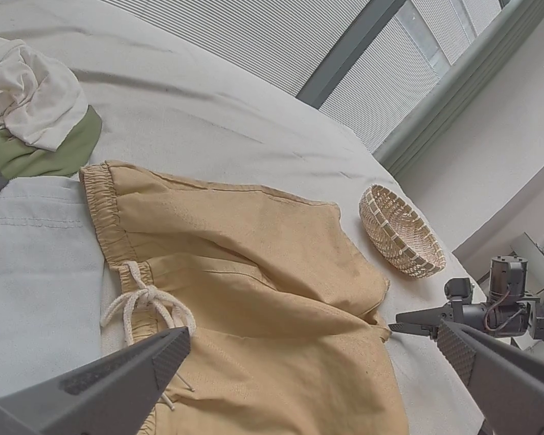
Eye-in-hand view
Query: Would the surface at x=320, y=313 be more than 10 centimetres from the camera in this shot?
Result: yes
Query: how far away is the surface at x=522, y=118 from the camera in this shot
Don't use digits.
Result: one hundred thirty-one centimetres
Query: So how far is the surface at x=202, y=47 from the surface at x=249, y=161? Don't use digits.
Result: ninety-four centimetres
